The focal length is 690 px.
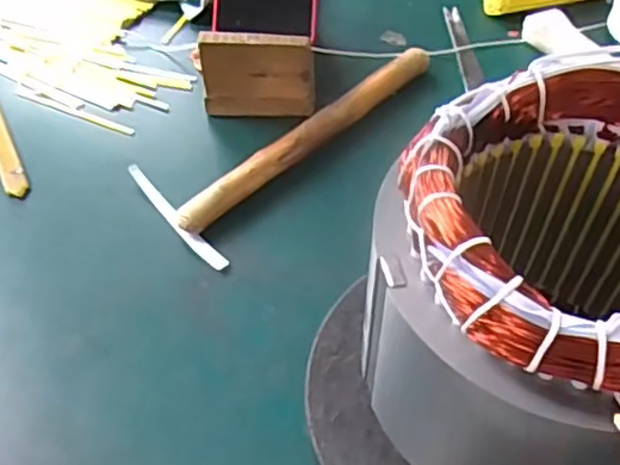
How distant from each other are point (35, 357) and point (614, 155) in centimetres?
32.6

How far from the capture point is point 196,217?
0.457 meters

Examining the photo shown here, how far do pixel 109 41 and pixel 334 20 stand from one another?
0.198m

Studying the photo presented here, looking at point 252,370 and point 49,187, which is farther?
point 49,187

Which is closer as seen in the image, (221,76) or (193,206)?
(193,206)

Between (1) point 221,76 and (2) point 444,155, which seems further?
(1) point 221,76

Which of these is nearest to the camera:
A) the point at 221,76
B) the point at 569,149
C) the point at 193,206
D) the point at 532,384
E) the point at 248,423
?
the point at 532,384

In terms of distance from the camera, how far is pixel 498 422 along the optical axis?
0.987 feet

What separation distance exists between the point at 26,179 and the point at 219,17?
7.83 inches

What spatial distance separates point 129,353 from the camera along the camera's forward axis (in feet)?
1.315

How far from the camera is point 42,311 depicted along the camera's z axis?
0.422m

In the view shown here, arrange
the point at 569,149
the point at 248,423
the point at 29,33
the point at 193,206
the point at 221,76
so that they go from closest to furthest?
1. the point at 569,149
2. the point at 248,423
3. the point at 193,206
4. the point at 221,76
5. the point at 29,33

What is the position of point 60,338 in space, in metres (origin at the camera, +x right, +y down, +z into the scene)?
(-0.149, 0.063, 0.409)

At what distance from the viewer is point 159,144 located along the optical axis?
510 millimetres

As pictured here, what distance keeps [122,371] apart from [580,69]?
11.10 inches

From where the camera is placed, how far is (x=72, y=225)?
1.527ft

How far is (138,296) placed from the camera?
426 mm

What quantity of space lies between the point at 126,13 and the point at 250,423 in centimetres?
40.4

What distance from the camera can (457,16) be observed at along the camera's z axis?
617 mm

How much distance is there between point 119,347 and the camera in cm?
40.4

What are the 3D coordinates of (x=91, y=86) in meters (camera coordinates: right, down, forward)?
(-0.178, -0.118, 0.558)

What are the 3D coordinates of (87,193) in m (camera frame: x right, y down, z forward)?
(-0.156, -0.027, 0.481)

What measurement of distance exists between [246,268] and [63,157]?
0.561 ft
